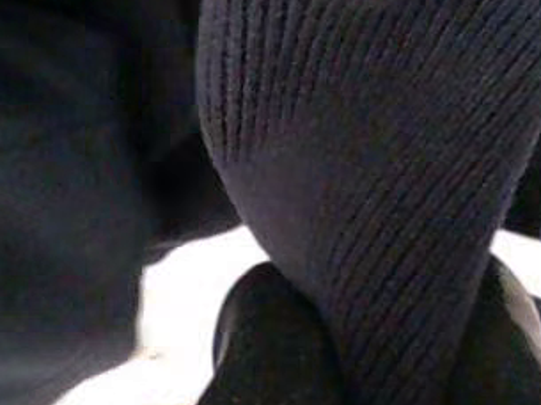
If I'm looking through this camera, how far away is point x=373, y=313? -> About 2.5 in.
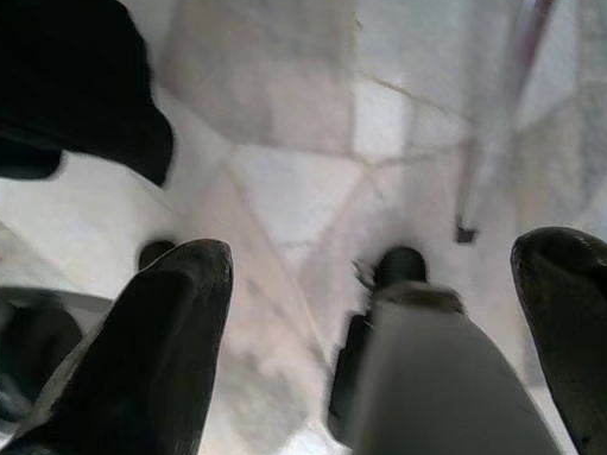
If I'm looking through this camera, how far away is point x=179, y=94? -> About 25.7 in.
